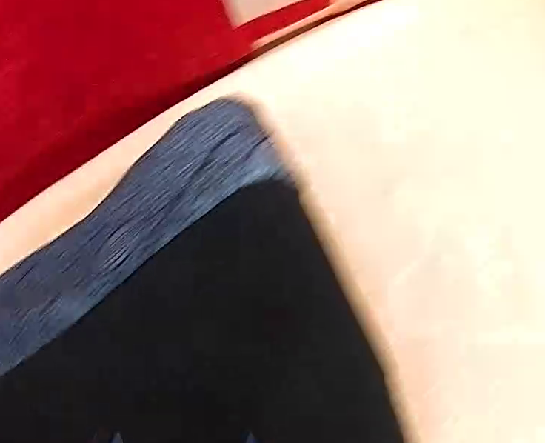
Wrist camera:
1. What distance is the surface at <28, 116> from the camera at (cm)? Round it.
23
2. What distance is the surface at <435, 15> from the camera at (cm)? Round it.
23
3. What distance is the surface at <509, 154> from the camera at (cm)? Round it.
19
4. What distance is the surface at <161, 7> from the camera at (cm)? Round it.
20
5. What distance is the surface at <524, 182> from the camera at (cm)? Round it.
18
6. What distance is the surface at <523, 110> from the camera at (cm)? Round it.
20
